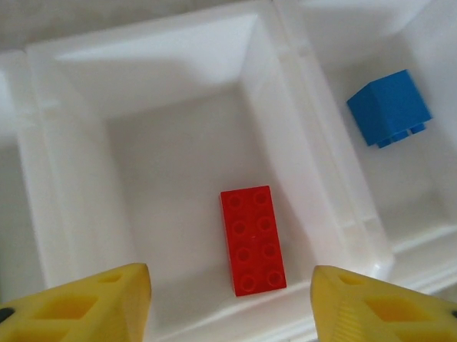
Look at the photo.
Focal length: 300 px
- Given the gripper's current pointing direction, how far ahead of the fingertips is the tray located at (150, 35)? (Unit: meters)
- 0.087 m.
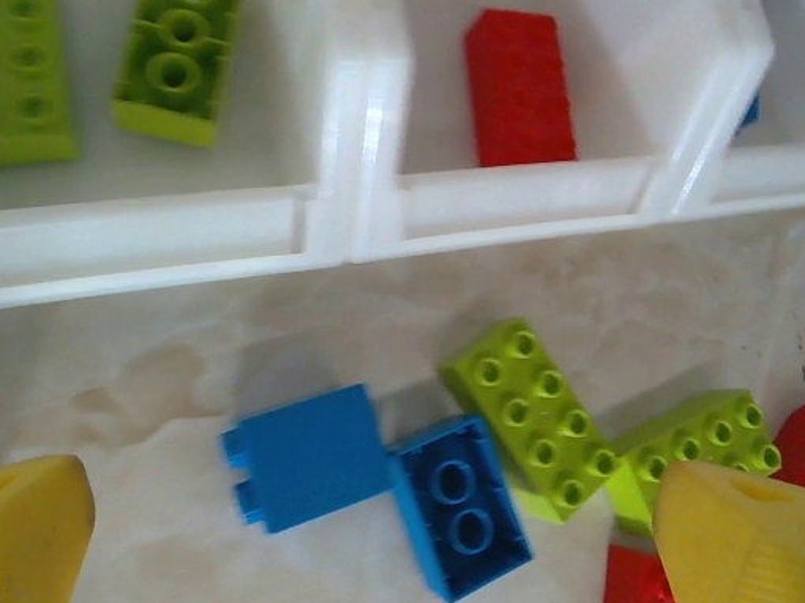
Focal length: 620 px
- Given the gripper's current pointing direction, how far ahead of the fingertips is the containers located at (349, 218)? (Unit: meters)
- 0.098 m.
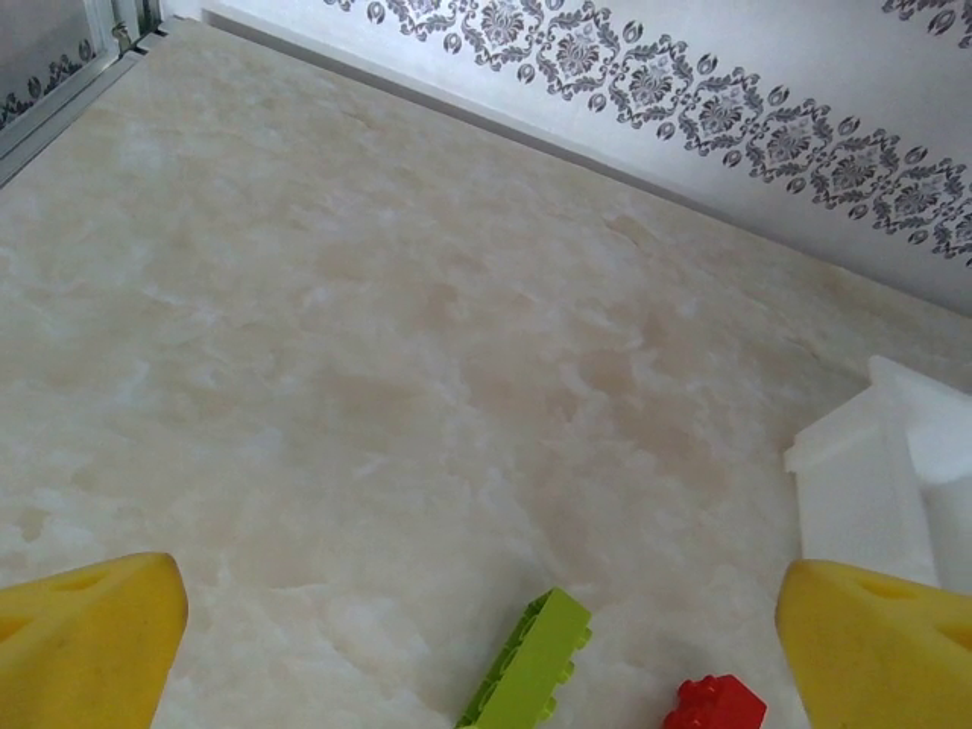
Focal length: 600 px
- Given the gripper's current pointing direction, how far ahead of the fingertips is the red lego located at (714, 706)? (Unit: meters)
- 0.088 m.
